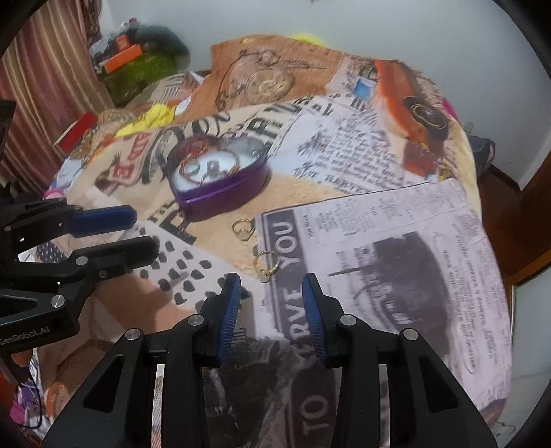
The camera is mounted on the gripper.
Q: What's the 3D distance point 362,148 to point 290,62?
a: 0.244 m b: 0.415 m
A: b
Q: camera to point 290,62 distance pls
a: 0.442 m b: 0.623 m c: 0.313 m d: 0.879 m
A: a
Q: How much is the distance from point 394,179 to point 325,326?
a: 0.196 m b: 0.113 m
A: a
Q: Point 373,231 — depth?
a: 0.098 m b: 0.058 m c: 0.166 m
A: c
Q: distance from camera to point 329,366?
a: 0.065 m b: 0.038 m
A: a
Q: Distance of point 394,179 from the lens?
a: 0.294 m b: 0.202 m
A: b
Q: Checking: how far is point 373,231 from point 329,366?
a: 0.130 m b: 0.227 m
A: a
